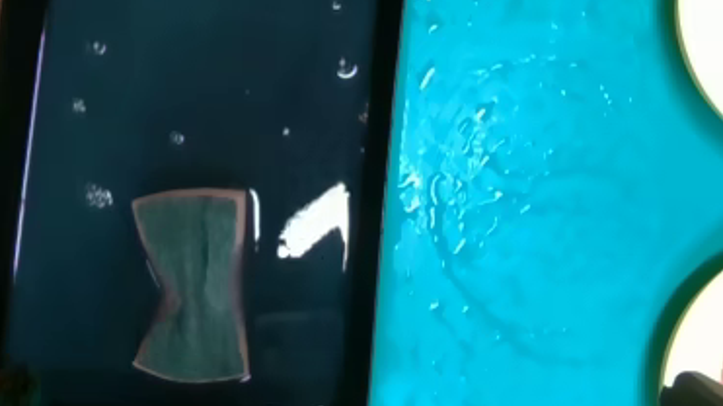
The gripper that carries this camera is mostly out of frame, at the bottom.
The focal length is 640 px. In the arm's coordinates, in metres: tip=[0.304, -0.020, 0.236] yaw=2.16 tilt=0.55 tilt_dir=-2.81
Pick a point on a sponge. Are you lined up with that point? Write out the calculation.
Sponge: pixel (191, 287)
Spot straight below the gripper: (282, 274)
Offset right in the picture ≈ -0.045 m
Offset up in the picture ≈ -0.004 m
Picture right, in the arm's axes = (cos(yaw), sin(yaw)) = (cos(2.16), sin(2.16)) = (-0.556, 0.831)
Picture up, in the arm's axes = (-sin(yaw), cos(yaw)) = (-0.831, -0.556)
Move = offset right × picture right + offset up × picture up = -0.045 × (-0.556, 0.831) + (-0.004) × (-0.831, -0.556) = (0.028, -0.035) m
New position = tip + move = (0.304, -0.020) + (0.028, -0.035) = (0.332, -0.055) m
Length of the move = √(0.028² + (-0.035)²) = 0.045 m
Lined up (within 0.02 m)? 0.045 ≥ 0.02, so no
